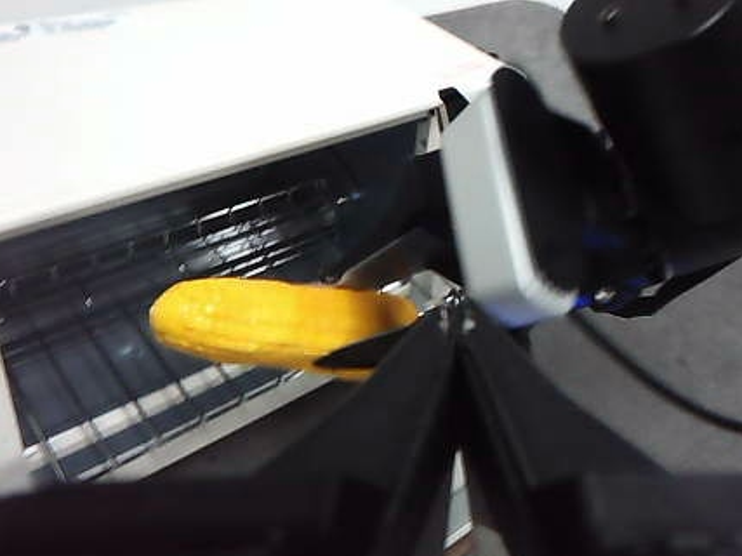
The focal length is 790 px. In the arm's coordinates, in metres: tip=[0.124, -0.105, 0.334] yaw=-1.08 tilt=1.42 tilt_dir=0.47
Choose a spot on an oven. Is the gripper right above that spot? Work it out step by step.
Oven: at (150, 96)
Going straight down, the gripper lands: below the picture
Offset right in the picture ~ -0.152 m
Offset up in the picture ~ 0.290 m
Picture right, in the arm's axes = (cos(yaw), sin(yaw)) = (cos(-1.08), sin(-1.08)) = (0.471, -0.882)
Picture up, in the arm's axes = (-sin(yaw), cos(yaw)) = (0.882, 0.471)
Move = offset right * picture right + offset up * picture up = -0.152 * (0.471, -0.882) + 0.290 * (0.882, 0.471) = (0.184, 0.271) m
New position = tip + move = (0.124, -0.105) + (0.184, 0.271) = (0.308, 0.166) m
Distance to move = sqrt(0.184**2 + 0.271**2) = 0.328 m
Lined up (within 0.02 m)? 0.328 >= 0.02, so no
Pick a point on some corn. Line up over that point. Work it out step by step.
Corn: at (278, 322)
Going straight down, the gripper lands: below the picture
Offset right in the picture ~ -0.052 m
Offset up in the picture ~ 0.120 m
Picture right, in the arm's axes = (cos(yaw), sin(yaw)) = (cos(-1.08), sin(-1.08)) = (0.471, -0.882)
Picture up, in the arm's axes = (-sin(yaw), cos(yaw)) = (0.882, 0.471)
Move = offset right * picture right + offset up * picture up = -0.052 * (0.471, -0.882) + 0.120 * (0.882, 0.471) = (0.081, 0.102) m
New position = tip + move = (0.124, -0.105) + (0.081, 0.102) = (0.205, -0.003) m
Distance to move = sqrt(0.081**2 + 0.102**2) = 0.130 m
Lined up already (within 0.02 m)? 0.130 >= 0.02, so no
